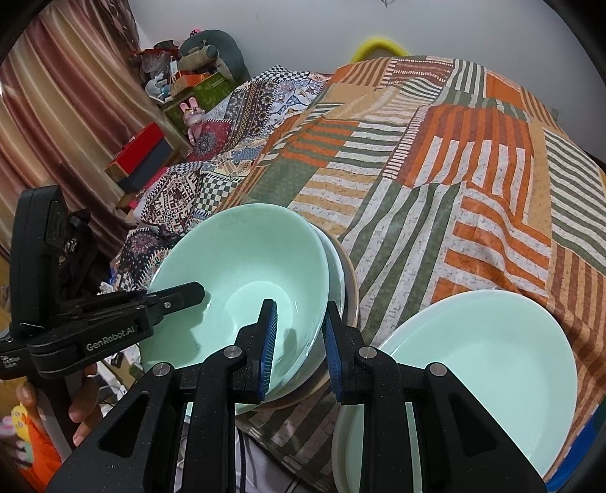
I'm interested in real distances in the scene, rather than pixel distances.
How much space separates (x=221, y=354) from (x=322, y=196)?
21.9cm

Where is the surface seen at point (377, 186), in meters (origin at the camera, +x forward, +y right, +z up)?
(0.238, 0.089, 0.072)

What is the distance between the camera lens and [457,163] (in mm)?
204

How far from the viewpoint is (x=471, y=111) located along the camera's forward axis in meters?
0.234

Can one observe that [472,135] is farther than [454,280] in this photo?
Yes

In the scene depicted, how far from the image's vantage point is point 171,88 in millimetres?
1050

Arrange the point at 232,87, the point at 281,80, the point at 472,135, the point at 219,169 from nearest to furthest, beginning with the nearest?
1. the point at 472,135
2. the point at 219,169
3. the point at 281,80
4. the point at 232,87

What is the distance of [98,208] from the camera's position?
42.42 inches

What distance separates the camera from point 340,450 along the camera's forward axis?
10.7cm

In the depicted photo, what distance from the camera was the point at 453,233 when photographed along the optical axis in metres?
0.160

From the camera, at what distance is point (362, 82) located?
512 millimetres

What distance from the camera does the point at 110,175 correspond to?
0.732 meters

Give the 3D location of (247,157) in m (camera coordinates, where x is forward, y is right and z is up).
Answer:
(0.623, -0.140, 0.271)

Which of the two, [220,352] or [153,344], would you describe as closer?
[220,352]

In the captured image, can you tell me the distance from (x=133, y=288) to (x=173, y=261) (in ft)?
1.541

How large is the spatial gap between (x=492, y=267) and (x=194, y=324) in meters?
0.239

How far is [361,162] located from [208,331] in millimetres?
252

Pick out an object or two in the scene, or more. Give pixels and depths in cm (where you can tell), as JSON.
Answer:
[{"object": "curtain", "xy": [57, 114]}, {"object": "tan plate", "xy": [352, 292], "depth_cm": 13.3}, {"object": "mint green bowl", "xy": [242, 273], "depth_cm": 17.6}, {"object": "white bowl", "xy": [335, 262]}]
